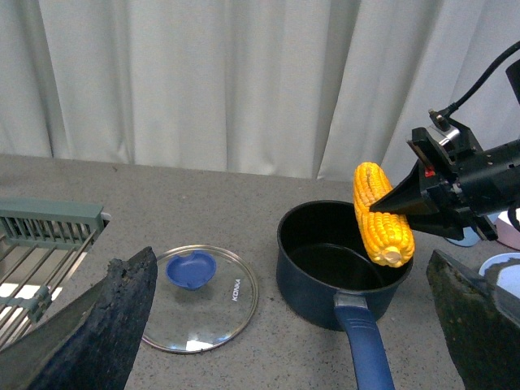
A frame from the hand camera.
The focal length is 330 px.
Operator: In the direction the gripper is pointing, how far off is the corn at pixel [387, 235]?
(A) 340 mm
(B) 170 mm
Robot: (B) 170 mm
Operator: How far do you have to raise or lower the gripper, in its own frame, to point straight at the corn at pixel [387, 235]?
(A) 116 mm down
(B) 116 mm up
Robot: (A) 116 mm down
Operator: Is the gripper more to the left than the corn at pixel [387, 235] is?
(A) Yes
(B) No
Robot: (A) Yes
